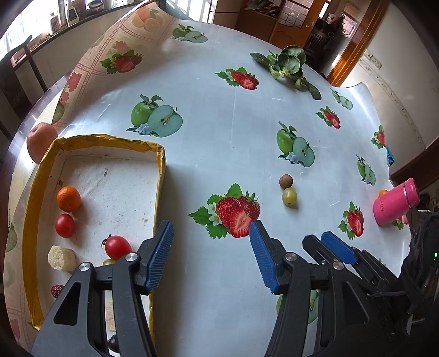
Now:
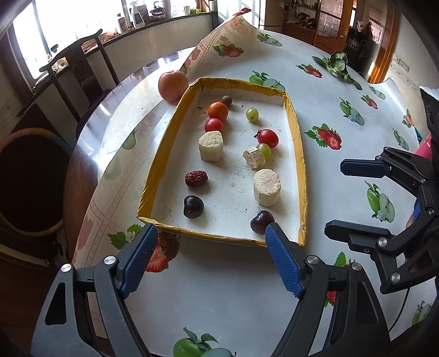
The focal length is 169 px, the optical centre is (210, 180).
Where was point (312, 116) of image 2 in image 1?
[216, 172]
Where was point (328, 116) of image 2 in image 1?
[247, 165]
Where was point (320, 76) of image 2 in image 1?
[253, 86]
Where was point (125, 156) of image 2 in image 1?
[12, 257]
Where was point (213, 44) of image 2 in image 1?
[102, 58]
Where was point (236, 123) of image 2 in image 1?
[92, 209]
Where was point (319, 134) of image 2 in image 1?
[218, 213]
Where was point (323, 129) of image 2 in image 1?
[230, 197]
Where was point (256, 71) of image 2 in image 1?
[145, 95]
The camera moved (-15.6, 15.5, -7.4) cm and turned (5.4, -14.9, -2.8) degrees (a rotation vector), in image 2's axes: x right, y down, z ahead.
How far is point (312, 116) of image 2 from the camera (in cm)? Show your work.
Same point in image 1: (216, 172)
Lens distortion: too large to triangulate
Depth ≈ 30.5 cm
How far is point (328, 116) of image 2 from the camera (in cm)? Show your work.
Same point in image 1: (247, 165)
Lens distortion: too large to triangulate
Depth ≈ 30.7 cm
